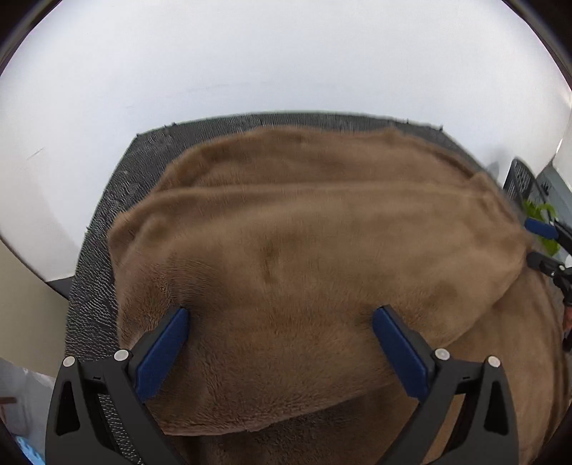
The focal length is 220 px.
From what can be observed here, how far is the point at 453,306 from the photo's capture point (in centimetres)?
10.5

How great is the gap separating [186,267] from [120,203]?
0.158m

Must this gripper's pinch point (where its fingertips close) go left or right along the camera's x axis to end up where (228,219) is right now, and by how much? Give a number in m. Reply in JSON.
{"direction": "left", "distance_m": 0.036}

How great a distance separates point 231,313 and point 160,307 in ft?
0.129

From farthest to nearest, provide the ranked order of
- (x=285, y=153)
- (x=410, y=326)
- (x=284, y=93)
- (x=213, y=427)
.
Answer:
(x=284, y=93)
(x=285, y=153)
(x=410, y=326)
(x=213, y=427)

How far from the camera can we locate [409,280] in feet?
0.388

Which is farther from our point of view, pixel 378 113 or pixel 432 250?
pixel 378 113

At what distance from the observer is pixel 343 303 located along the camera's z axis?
11.1 cm

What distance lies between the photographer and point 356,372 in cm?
8.8

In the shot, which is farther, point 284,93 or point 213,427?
point 284,93

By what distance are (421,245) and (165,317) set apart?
0.166 meters

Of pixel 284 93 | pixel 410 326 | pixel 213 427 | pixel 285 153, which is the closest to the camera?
pixel 213 427

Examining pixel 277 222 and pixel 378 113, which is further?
pixel 378 113

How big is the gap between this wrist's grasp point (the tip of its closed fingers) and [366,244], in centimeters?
6.5

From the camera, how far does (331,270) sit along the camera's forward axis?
12.3cm

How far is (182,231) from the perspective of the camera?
130 millimetres

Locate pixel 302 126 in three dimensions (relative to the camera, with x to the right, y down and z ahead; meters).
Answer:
(0.030, -0.188, 0.318)

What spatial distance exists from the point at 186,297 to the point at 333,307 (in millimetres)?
76

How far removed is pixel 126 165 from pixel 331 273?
0.298 meters

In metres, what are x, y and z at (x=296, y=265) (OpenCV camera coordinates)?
(0.008, 0.012, 0.125)

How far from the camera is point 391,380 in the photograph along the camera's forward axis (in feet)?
0.281

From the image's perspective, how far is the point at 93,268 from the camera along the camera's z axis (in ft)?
0.464

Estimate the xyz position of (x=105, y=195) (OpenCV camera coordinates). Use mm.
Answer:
(-213, -58, 198)

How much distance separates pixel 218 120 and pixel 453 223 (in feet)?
1.207

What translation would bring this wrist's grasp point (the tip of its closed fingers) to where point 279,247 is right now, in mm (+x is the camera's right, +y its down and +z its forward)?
(-2, -33, 1)

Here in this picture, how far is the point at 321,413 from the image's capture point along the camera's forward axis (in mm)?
92

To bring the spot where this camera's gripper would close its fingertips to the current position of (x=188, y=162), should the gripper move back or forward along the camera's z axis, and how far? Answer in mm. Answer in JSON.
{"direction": "forward", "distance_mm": 54}
